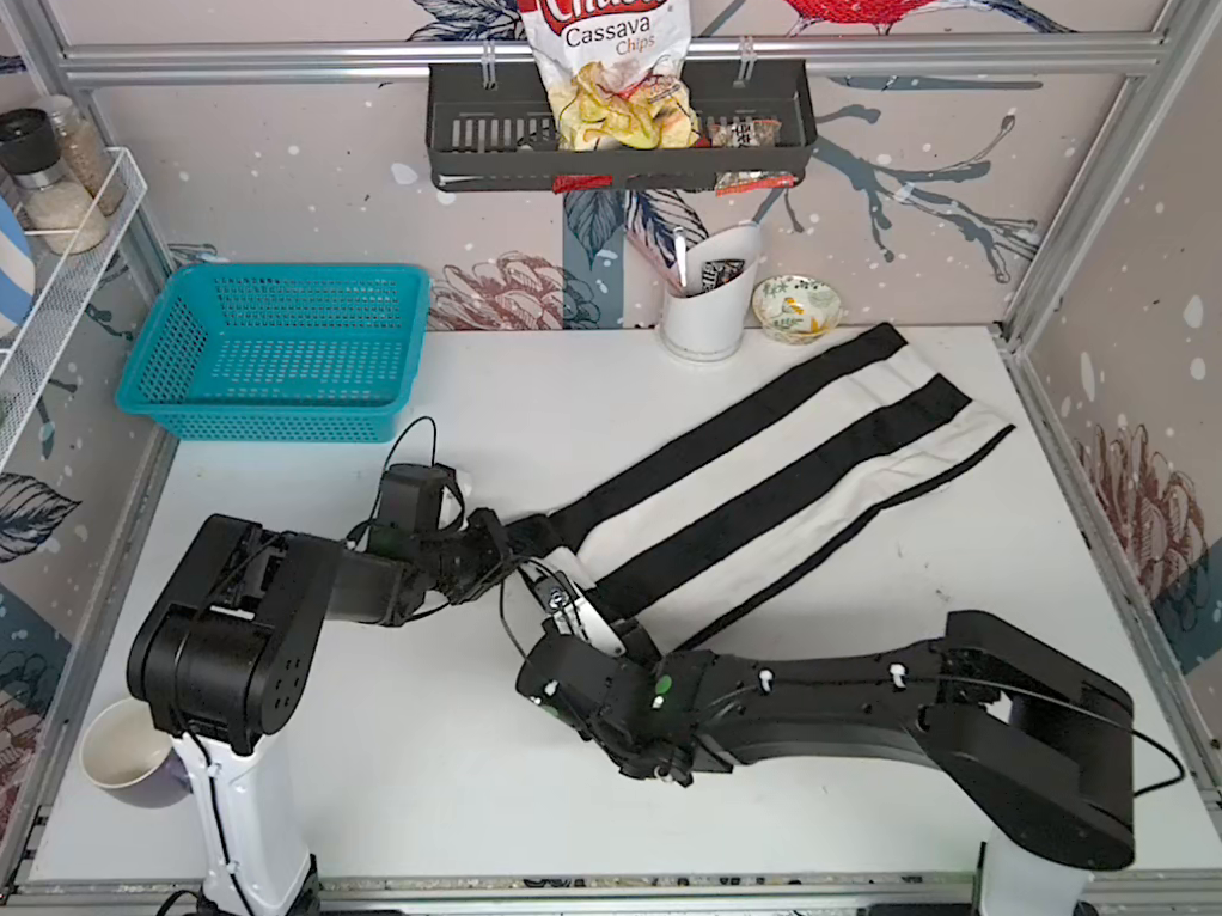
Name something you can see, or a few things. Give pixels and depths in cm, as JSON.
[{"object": "white utensil holder cup", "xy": [703, 321], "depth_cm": 115.9}, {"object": "black lid salt shaker", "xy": [25, 142], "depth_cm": 79.4}, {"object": "teal plastic basket", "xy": [220, 353], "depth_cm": 123.0}, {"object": "clear glass spice shaker", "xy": [81, 147], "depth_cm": 86.5}, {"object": "small floral ceramic bowl", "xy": [788, 306], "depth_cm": 126.0}]
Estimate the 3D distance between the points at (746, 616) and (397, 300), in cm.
62.4
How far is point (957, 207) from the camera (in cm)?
116.8
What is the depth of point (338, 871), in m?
0.81
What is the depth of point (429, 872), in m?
0.81
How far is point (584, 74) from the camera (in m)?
0.85
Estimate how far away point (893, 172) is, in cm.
112.6
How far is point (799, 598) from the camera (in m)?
0.97
